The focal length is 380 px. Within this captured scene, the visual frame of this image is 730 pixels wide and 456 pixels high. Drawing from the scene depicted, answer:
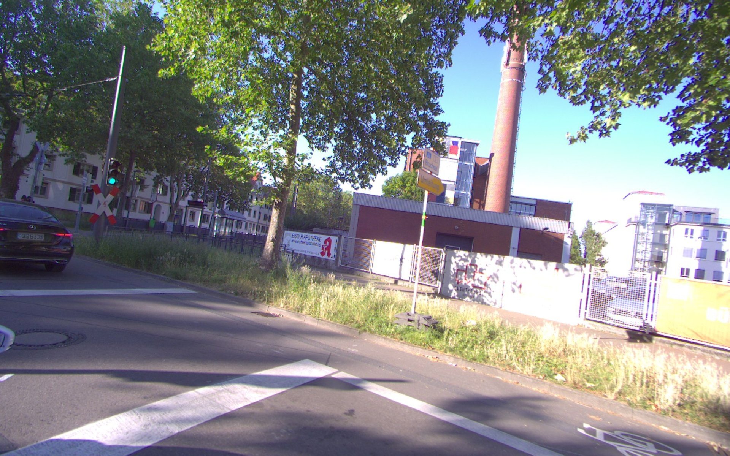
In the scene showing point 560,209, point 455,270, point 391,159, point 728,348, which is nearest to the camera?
point 728,348

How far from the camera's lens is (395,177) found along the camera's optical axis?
52.7m

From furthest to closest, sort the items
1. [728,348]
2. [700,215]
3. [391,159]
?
[700,215], [391,159], [728,348]

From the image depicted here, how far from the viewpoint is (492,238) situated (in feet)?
84.6

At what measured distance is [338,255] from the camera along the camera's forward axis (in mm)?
20165

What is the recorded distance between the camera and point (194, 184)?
53513mm

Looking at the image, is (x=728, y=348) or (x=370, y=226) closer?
(x=728, y=348)

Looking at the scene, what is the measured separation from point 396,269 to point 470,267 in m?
3.80

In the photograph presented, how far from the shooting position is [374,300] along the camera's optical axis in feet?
29.0

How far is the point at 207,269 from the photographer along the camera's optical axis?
10.4 meters

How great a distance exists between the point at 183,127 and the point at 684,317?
110 feet

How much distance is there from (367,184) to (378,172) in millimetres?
1564

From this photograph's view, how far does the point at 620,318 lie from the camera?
1097cm

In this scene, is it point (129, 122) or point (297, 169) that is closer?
point (297, 169)

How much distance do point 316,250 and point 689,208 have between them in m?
92.2

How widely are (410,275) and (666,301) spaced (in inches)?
348

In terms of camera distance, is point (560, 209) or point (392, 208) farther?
point (560, 209)

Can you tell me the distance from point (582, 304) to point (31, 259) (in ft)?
44.2

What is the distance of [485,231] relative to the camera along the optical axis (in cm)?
2580

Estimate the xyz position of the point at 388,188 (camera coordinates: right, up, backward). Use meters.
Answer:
(3.00, 6.52, -51.01)

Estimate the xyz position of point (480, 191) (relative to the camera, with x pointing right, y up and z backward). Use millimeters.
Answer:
(17896, 7094, -59295)

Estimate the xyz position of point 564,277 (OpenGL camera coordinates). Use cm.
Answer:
(616, -117, -1167)

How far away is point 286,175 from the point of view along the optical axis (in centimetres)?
1219
